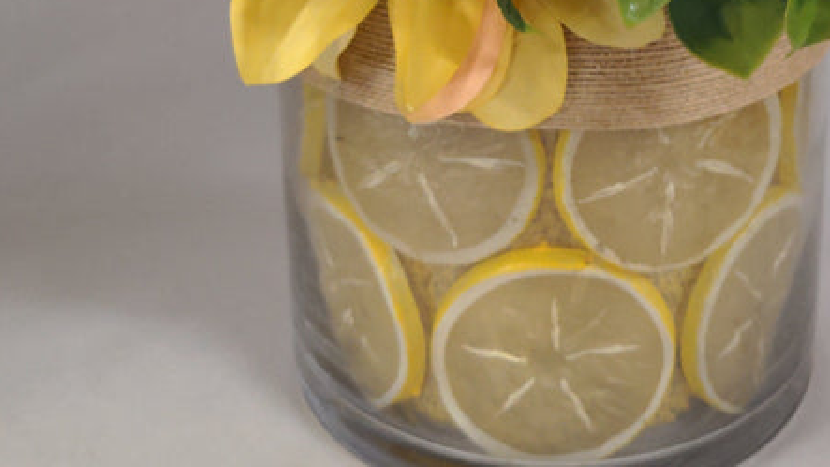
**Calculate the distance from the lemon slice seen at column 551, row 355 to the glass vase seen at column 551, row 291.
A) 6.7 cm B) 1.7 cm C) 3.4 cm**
B

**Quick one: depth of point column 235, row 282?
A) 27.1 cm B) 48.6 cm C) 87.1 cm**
C

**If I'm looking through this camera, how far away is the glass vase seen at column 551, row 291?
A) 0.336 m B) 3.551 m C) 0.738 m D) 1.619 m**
C

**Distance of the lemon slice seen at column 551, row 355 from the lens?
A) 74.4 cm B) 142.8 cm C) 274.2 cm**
A

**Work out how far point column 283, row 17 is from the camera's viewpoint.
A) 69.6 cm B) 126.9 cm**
A

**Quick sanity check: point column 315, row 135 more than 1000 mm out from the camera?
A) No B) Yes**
A

